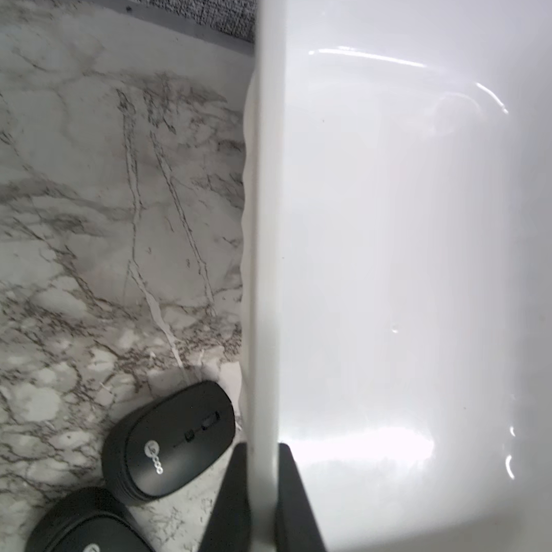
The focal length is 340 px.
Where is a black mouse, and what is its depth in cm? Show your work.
Location: (162, 445)
Opposite edges: (148, 404), (188, 482)
Apparent span = sqrt((188 - 148)^2 + (482 - 404)^2) = 88 px
True span: about 5.7 cm
Depth = focal length * true span / apparent span = 340 * 5.7 / 88 = 22.0 cm
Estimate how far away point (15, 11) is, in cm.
28.5
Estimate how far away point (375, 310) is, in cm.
15.1
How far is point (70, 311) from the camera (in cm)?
25.3
